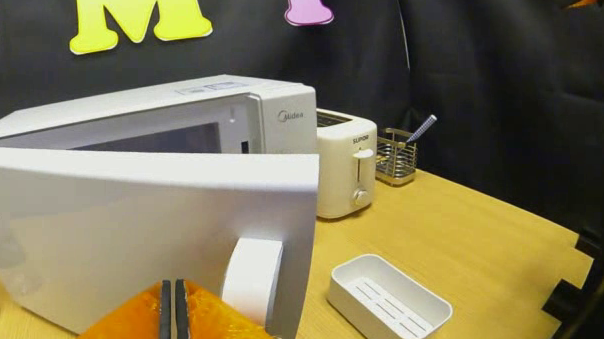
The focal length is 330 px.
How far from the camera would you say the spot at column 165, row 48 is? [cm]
67.4 cm
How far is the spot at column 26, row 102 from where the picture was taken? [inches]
19.4 in
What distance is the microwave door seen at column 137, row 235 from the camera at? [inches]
6.0 in
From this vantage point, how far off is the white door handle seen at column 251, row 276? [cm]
13.4 cm
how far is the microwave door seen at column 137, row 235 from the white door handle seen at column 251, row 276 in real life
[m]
0.071 m
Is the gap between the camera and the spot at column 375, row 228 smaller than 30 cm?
No
